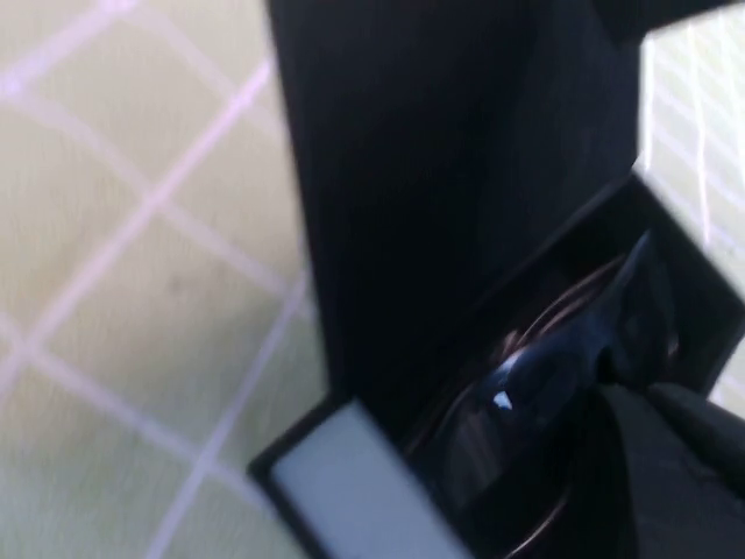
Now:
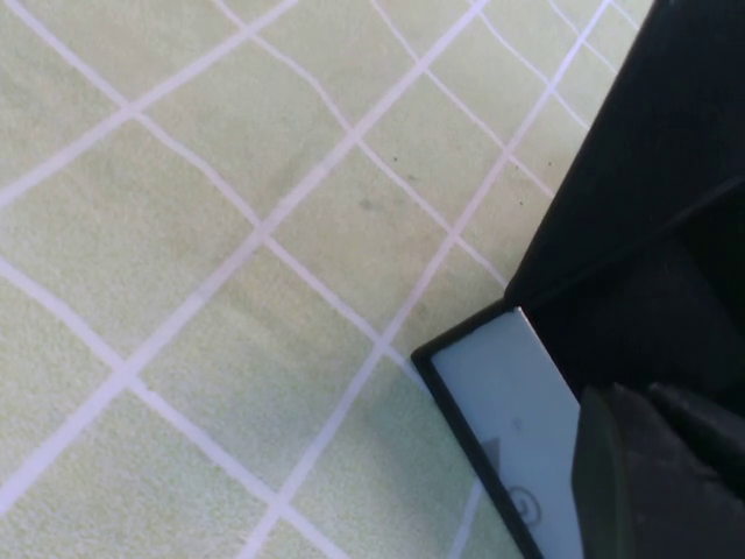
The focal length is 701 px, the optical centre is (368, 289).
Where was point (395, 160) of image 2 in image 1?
[211, 223]
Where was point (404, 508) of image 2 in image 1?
out of view
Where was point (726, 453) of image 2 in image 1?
on the gripper
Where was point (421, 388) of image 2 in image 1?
[261, 506]
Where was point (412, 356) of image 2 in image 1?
[248, 468]
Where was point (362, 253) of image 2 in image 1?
[172, 347]
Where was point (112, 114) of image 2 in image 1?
out of view
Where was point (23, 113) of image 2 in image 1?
out of view
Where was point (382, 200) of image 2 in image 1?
[196, 276]
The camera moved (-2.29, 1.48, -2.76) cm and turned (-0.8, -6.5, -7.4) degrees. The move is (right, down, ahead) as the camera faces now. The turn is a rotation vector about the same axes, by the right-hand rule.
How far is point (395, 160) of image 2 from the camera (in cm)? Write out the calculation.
In image 1: (211, 223)
Lens distortion: small
Without the rotation = (211, 223) rotated by (0.8, 6.5, 7.4) degrees = (303, 200)
Disparity in x = 303 - 395 = -92 px
Pixels from centre = 303 - 368 = -65 px
Depth = (focal length · move right - pixels from centre · move ahead) / disparity = (701 · (-2.29) - (-65) · (-2.76)) / (-92) = (-1605.29 - 179.4) / (-92) = -1784.69 / (-92) = 19.4 cm
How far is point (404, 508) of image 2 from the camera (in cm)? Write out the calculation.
In image 1: out of view, so can't triangulate
Depth ≈ 15.1 cm
